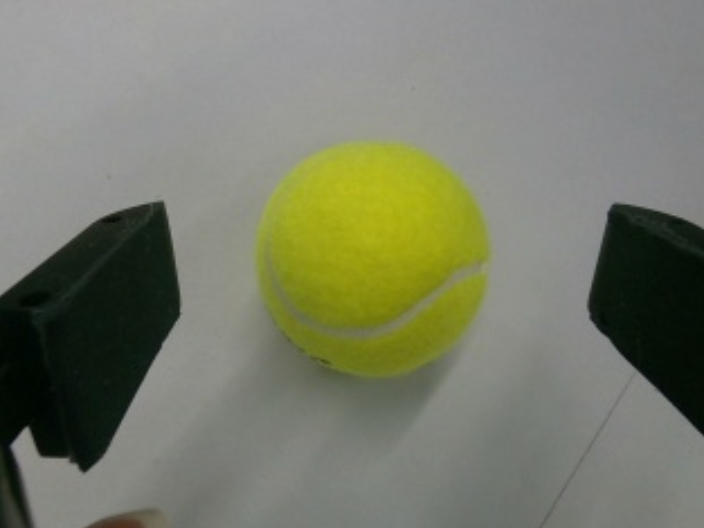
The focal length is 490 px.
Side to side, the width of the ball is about 5.8 cm.
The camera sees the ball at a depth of 11.0 cm.
